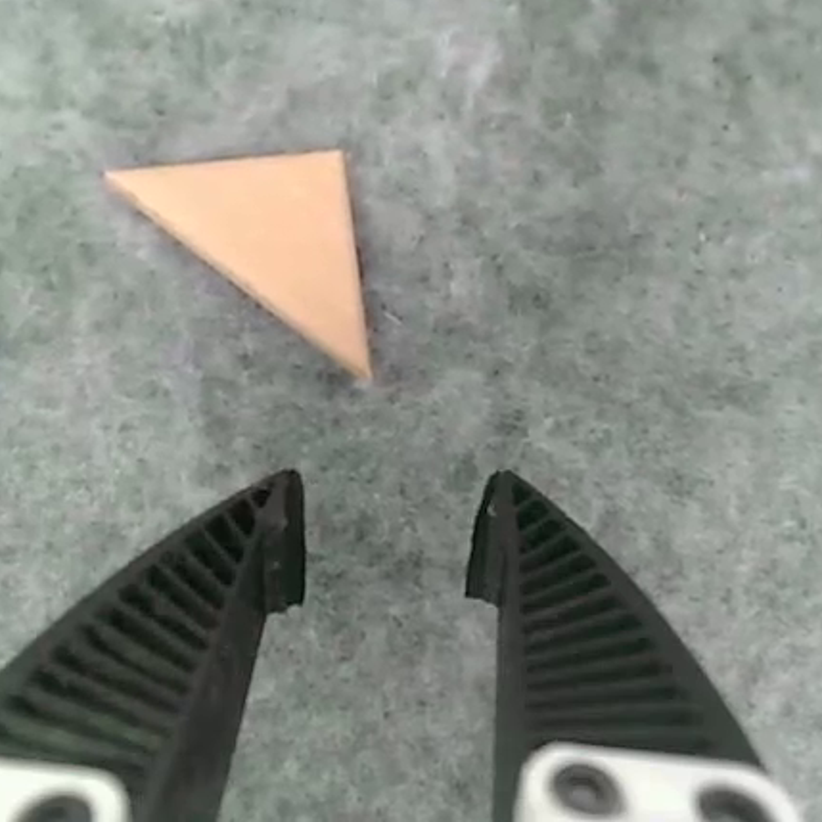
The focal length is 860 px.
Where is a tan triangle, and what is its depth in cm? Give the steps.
Pixel: (265, 238)
Edges: (233, 282), (335, 150)
Span in the image = √((335 - 233)² + (282 - 150)²) = 167 px
Actual span ≈ 2.4 cm
Distance from the camera = focal length × actual span / span in the image = 860 × 2.4 / 167 = 12.4 cm
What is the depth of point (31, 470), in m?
0.13
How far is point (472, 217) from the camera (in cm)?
13.8
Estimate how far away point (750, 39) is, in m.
0.14
